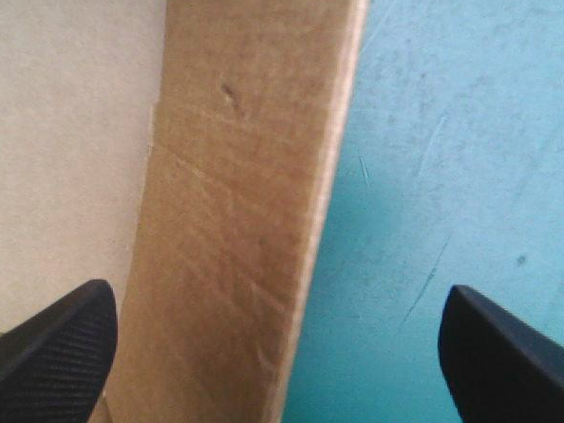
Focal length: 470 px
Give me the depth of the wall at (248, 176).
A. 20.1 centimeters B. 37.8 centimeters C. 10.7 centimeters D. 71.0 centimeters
C. 10.7 centimeters

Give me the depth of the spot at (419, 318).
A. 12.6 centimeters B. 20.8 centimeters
B. 20.8 centimeters

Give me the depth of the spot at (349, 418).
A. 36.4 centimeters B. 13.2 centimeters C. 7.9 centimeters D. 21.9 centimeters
D. 21.9 centimeters

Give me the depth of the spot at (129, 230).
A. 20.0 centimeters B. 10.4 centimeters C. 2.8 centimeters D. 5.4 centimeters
A. 20.0 centimeters

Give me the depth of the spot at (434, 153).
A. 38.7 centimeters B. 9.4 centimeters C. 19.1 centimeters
C. 19.1 centimeters

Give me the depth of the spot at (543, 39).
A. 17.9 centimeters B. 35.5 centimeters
A. 17.9 centimeters

